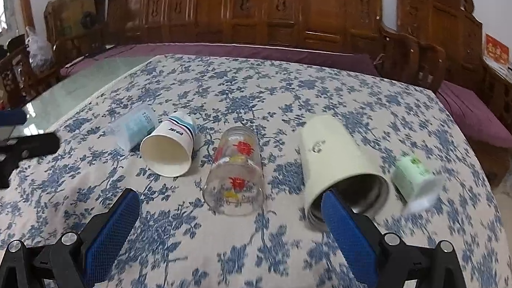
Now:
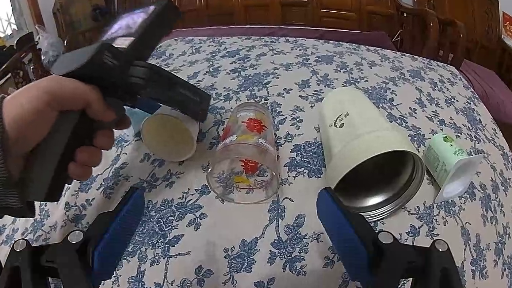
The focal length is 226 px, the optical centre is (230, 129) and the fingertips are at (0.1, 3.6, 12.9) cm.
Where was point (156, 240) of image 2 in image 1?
[155, 247]
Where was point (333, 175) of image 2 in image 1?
[310, 193]
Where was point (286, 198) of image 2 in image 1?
[270, 211]
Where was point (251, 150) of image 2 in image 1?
[240, 170]
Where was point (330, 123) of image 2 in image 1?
[309, 148]
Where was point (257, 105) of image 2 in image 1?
[246, 129]
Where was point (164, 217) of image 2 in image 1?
[162, 227]
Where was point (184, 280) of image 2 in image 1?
[183, 281]
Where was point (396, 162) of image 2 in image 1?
[364, 183]
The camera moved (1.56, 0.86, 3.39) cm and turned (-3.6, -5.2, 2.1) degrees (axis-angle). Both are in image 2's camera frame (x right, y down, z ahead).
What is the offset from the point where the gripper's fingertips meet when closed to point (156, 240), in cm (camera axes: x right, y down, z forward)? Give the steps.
Same point in image 1: (155, 247)
Lens distortion: large, but it mostly cancels out here
Without the rotation = (155, 247) rotated by (3.6, 5.2, -2.1) degrees = (183, 229)
Parallax in x = 183 - 156 = 27 px
Pixels from centre = 183 - 230 = -47 px
Depth = (focal length × move right - pixels from centre × move ahead) / parallax = (226 × 1.56 - (-47) × 3.39) / 27 = (352.56 - (-159.33)) / 27 = 511.89 / 27 = 19.0 cm
Right of the camera ≈ -7.2 cm
Down from the camera ≈ 10.8 cm
Offset = (right, down, depth) - fingertips = (-7.2, 10.8, 19.0) - (0.1, 3.6, 12.9) = (-7.3, 7.2, 6.1) cm
Is that point where the fingertips would close? no
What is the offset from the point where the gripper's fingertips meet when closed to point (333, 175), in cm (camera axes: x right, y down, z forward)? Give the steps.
Same point in image 1: (310, 193)
Lens distortion: too large to triangulate
Estimated depth ≈ 15.9 cm
Right of the camera ≈ 8.0 cm
Down from the camera ≈ 3.6 cm
Offset = (right, down, depth) - fingertips = (8.0, 3.6, 15.9) - (0.1, 3.6, 12.9) = (7.9, 0.0, 3.0) cm
Is that point where the fingertips would close? no
